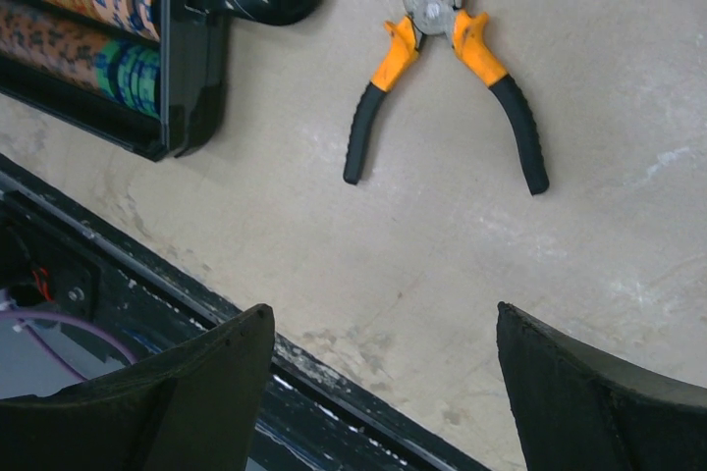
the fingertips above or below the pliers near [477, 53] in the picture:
below
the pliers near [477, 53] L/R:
right
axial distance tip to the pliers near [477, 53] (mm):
117
